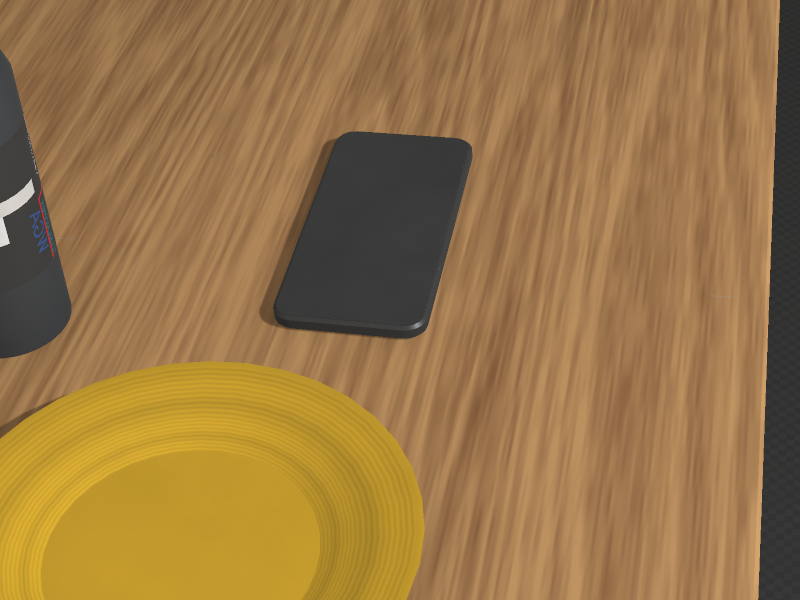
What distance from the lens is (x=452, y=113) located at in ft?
2.925

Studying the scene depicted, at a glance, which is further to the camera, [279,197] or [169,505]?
[279,197]

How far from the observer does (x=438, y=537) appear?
65.8cm

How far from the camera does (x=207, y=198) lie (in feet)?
2.767

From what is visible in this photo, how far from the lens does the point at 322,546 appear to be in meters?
0.652

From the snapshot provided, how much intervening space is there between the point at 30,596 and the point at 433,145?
13.45 inches

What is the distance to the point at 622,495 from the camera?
670 millimetres

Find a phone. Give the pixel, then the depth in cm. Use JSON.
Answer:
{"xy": [376, 236], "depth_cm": 79.8}

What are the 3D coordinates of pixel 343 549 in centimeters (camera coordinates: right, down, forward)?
(-2.3, 10.2, 64.5)

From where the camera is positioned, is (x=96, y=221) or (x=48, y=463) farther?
(x=96, y=221)

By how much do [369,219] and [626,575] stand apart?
0.831 feet

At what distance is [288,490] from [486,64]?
34.8cm

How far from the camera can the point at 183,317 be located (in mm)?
771

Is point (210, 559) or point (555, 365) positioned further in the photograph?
point (555, 365)

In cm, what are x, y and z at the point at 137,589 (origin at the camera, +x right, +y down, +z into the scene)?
(-10.7, 11.8, 64.0)

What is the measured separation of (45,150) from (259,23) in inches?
6.64

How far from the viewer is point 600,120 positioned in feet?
2.883

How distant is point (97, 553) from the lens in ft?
2.151
